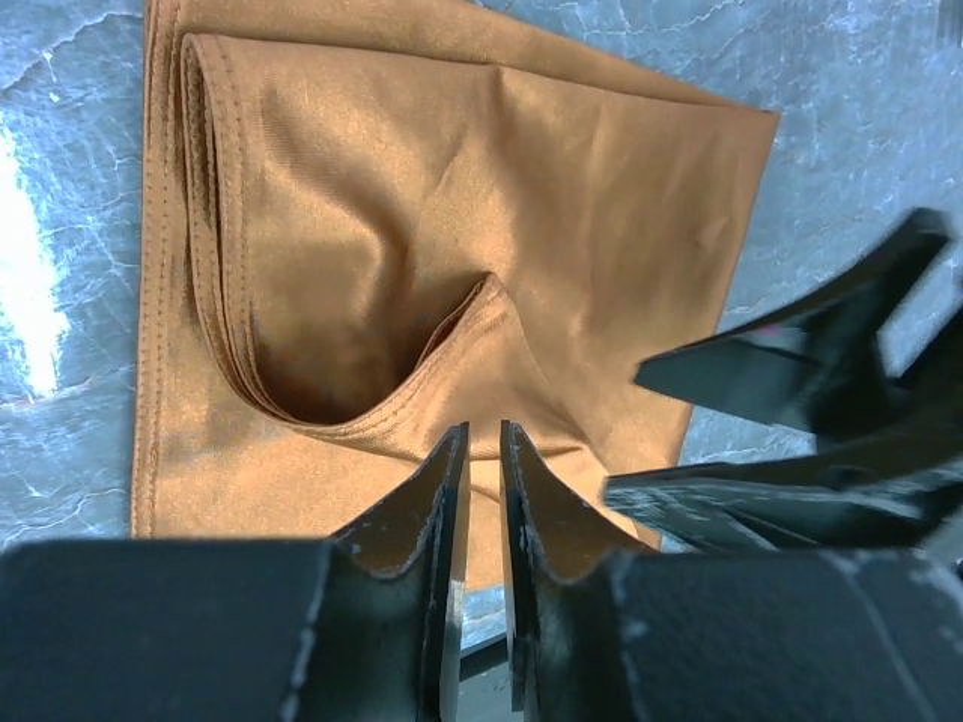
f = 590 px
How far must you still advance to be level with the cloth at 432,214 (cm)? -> 9.5cm
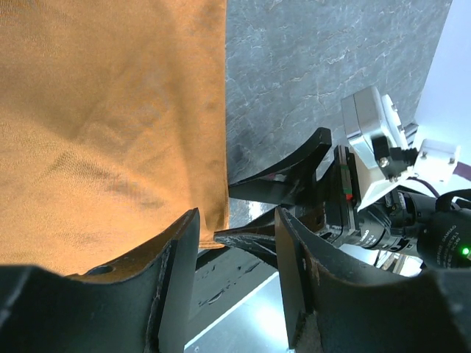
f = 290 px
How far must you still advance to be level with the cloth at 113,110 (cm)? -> 8.0cm
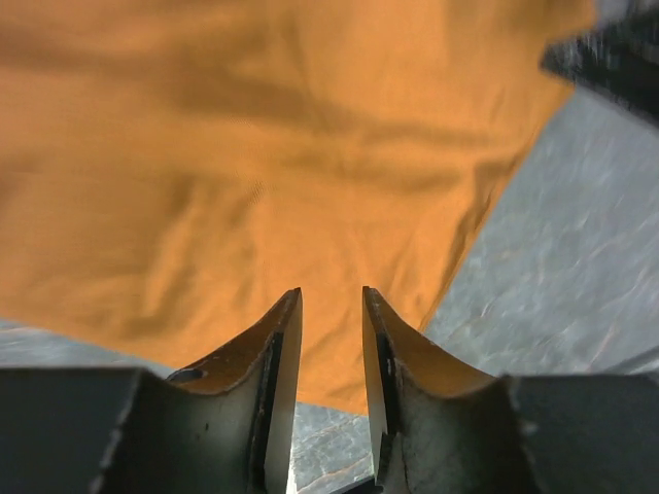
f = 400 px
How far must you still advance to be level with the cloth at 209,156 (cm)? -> 8.1cm
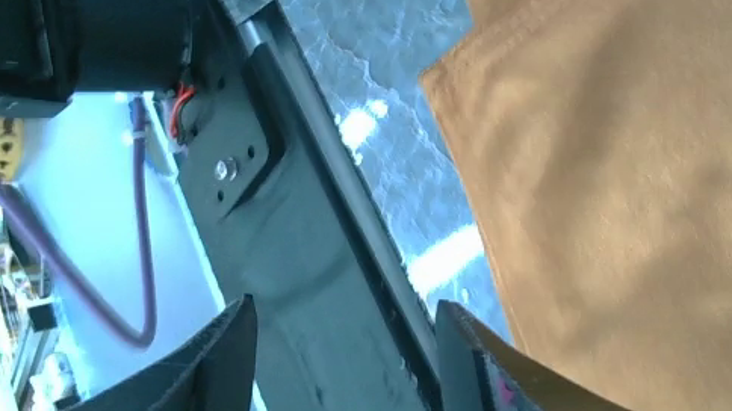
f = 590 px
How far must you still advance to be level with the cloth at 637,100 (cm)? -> 3.9cm
